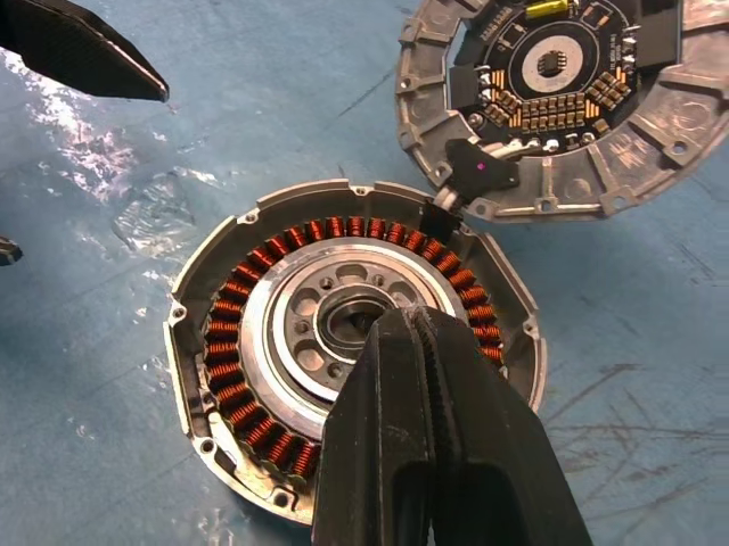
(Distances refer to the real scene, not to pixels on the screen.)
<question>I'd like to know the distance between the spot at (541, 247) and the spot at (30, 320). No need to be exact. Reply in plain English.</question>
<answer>About 18 centimetres apart.</answer>
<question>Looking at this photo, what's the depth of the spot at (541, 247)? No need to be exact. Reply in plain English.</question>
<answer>Estimated at 17 centimetres.</answer>
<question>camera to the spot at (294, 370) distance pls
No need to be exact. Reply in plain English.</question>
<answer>The spot at (294, 370) sits about 11 centimetres away.</answer>
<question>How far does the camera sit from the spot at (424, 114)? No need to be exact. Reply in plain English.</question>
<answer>Approximately 14 centimetres.</answer>
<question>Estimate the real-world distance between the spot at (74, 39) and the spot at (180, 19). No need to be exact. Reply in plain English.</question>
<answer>Just about 11 centimetres.</answer>
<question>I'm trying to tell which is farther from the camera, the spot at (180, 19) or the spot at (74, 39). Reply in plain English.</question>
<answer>The spot at (180, 19) is deeper.</answer>
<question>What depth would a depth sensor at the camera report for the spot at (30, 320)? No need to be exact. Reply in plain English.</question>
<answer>Roughly 14 centimetres from the viewpoint.</answer>
